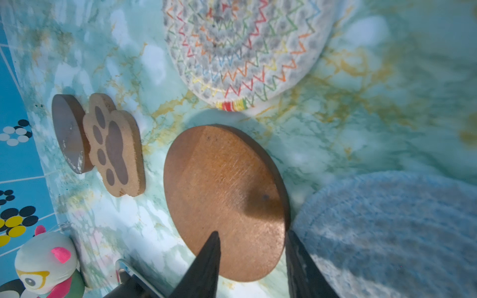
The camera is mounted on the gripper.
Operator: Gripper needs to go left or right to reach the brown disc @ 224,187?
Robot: Left.
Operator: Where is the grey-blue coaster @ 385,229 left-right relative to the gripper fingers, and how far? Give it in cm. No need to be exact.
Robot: Right by 6 cm.
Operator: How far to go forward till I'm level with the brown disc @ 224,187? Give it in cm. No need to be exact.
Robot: Around 2 cm.
